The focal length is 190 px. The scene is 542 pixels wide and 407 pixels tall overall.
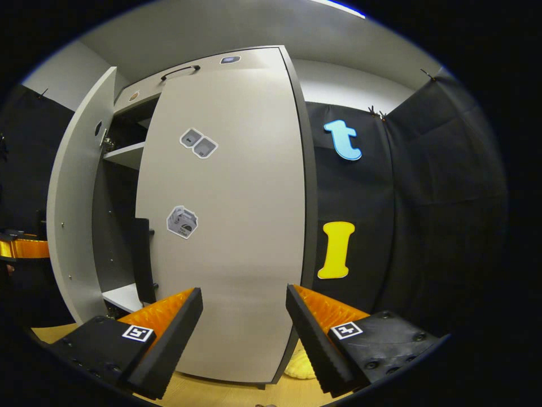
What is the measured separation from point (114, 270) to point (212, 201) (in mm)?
448

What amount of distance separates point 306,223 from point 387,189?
31.52 inches

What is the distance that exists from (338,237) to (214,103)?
74.7 centimetres

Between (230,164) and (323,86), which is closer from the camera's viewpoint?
(230,164)

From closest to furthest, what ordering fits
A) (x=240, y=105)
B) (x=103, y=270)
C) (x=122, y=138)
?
(x=240, y=105), (x=103, y=270), (x=122, y=138)

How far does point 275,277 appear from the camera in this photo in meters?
0.212

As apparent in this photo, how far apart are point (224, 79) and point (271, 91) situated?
101 mm

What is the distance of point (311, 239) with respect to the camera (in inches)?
8.57

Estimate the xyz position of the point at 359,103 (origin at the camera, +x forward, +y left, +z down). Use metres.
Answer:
(0.896, -0.616, -0.730)

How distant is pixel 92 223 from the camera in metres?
0.284

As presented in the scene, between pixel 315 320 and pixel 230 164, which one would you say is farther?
pixel 230 164

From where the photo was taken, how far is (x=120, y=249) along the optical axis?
0.384 meters

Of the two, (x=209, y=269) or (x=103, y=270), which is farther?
(x=103, y=270)

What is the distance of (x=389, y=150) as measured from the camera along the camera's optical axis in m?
0.804

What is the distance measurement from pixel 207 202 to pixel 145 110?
446 mm

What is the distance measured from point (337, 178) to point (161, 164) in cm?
74.3

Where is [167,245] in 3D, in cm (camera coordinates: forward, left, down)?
(22.0, 14.5, 6.9)

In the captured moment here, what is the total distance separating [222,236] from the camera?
8.70 inches

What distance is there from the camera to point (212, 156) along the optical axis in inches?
9.25

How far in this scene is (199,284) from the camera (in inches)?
8.35

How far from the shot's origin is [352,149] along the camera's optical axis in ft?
2.649

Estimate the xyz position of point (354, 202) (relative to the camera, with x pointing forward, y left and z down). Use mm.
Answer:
(782, -393, -10)

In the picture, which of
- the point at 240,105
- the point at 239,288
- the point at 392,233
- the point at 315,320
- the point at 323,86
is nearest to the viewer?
the point at 315,320
